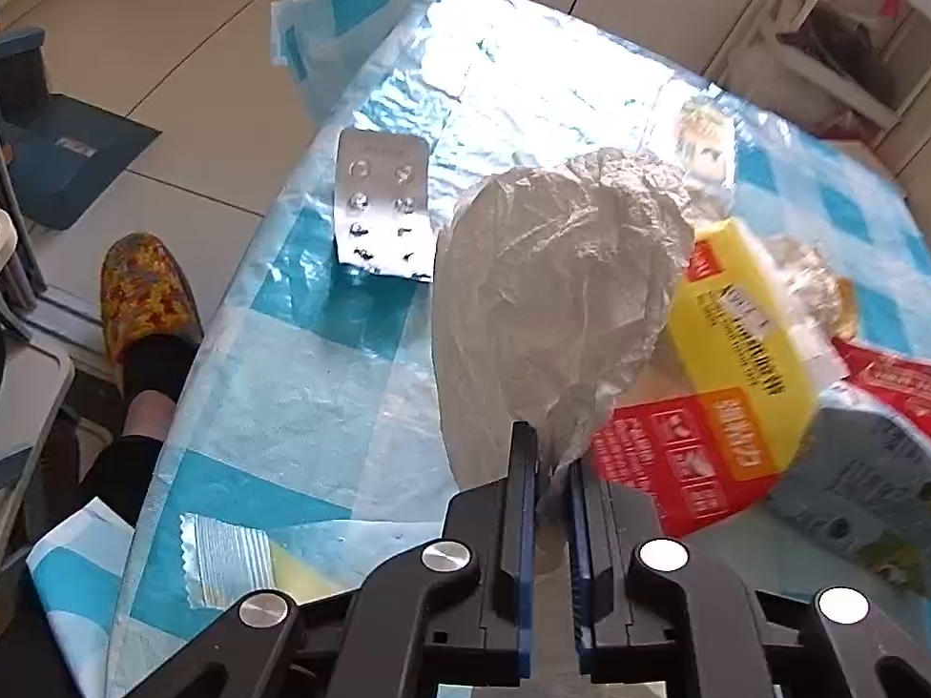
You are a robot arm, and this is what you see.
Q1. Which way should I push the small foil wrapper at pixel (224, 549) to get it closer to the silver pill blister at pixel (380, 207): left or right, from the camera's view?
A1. right

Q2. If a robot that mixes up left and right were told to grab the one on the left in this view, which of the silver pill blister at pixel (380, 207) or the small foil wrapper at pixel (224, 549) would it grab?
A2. the silver pill blister

